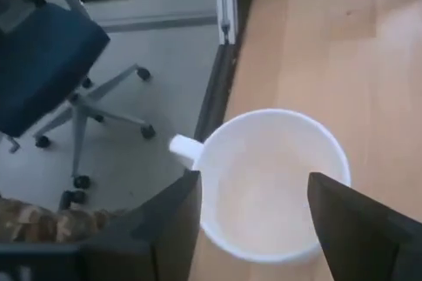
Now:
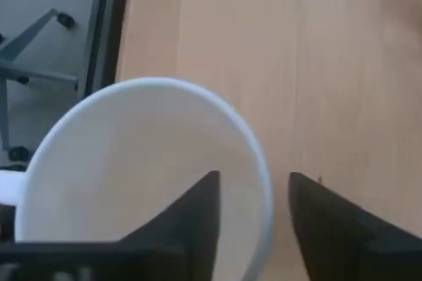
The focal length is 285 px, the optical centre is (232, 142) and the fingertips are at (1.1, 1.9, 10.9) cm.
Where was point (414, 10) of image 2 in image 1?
out of view
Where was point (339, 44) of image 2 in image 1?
[405, 123]
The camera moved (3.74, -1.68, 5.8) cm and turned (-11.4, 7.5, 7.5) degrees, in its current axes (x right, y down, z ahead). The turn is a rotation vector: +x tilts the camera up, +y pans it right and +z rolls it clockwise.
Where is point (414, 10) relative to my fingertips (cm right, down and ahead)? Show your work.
Match in image 1: out of view, so can't triangulate
Depth: about 18.0 cm
Right of the camera: about 11.7 cm
Down from the camera: about -8.5 cm
Offset = (right, down, depth) - fingertips = (11.7, -8.5, 18.0) - (1.1, 1.9, 10.9) = (10.6, -10.4, 7.1) cm
Between the fingers? no
